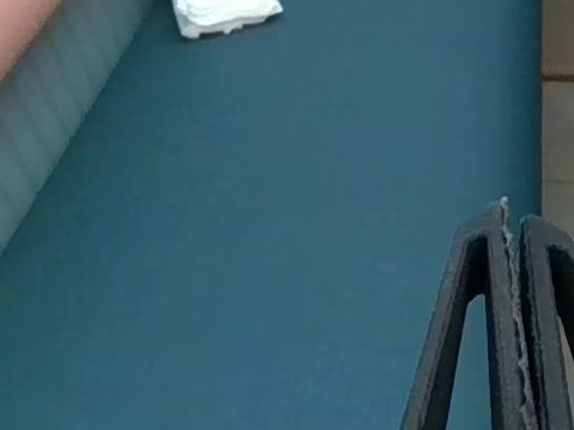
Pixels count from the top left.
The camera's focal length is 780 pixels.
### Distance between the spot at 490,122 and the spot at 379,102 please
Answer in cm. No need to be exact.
13

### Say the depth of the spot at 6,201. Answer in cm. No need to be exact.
80

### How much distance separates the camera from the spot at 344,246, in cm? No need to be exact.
71

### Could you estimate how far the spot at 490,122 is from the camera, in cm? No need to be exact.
80

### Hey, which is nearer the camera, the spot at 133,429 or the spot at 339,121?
spot at 133,429

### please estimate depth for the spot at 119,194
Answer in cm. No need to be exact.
81

